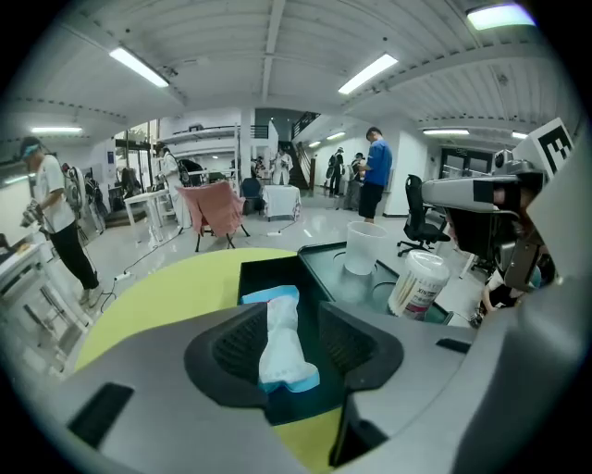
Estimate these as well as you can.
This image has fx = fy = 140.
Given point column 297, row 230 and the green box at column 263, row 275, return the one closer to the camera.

It's the green box at column 263, row 275.

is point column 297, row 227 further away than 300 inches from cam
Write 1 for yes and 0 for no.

0

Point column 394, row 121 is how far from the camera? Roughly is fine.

Maybe 285 centimetres.

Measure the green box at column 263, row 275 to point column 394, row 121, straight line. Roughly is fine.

Roughly 513 centimetres in a straight line.

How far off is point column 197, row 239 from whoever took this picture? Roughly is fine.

Roughly 208 centimetres.

